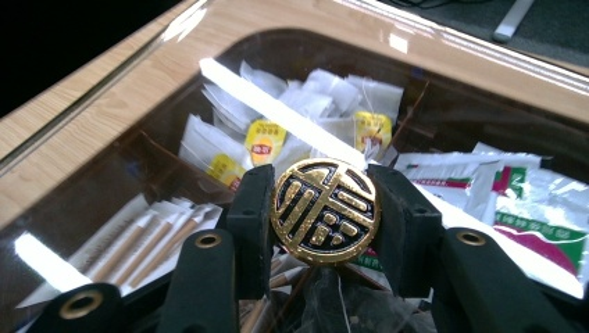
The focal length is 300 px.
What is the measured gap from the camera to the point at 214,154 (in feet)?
0.583

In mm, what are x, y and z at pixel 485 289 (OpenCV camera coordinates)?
(34, 22, 53)

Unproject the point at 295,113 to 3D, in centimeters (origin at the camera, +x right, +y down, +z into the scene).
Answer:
(0.1, -3.2, 18.5)

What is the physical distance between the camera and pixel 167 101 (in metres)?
0.183

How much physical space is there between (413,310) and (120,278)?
5.42 inches

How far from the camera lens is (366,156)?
0.165 metres

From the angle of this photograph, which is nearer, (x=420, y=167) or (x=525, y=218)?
(x=525, y=218)

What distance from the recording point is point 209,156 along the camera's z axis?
0.180 m

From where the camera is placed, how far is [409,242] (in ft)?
0.236

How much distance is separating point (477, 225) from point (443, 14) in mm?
1668

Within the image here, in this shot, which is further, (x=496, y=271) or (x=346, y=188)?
(x=346, y=188)

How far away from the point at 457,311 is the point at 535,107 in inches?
5.90

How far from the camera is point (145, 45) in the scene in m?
0.326

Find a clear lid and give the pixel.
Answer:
(172, 90)

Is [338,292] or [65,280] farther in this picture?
[65,280]

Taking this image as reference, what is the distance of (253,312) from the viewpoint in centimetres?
12.1

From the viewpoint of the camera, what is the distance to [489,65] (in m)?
0.274

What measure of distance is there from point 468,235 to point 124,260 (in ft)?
0.519
